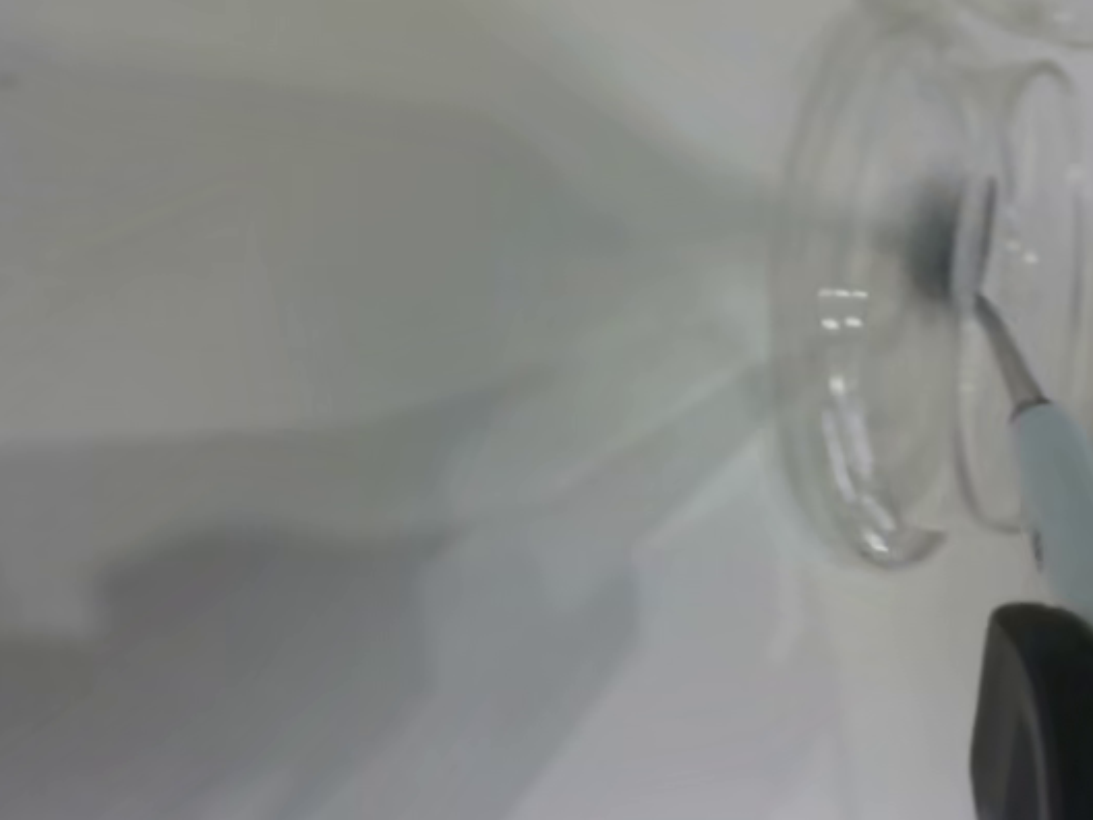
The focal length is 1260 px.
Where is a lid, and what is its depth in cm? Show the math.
Position in the image: (893, 400)
Edge pixels: (926, 30), (926, 555)
Span in pixels = 555 - 30 = 525 px
Actual span: about 9.8 cm
Distance from the camera = focal length * actual span / span in pixels = 1260 * 9.8 / 525 = 23.5 cm
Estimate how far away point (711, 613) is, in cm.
17.5
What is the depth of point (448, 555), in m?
0.13
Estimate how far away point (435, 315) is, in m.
0.12
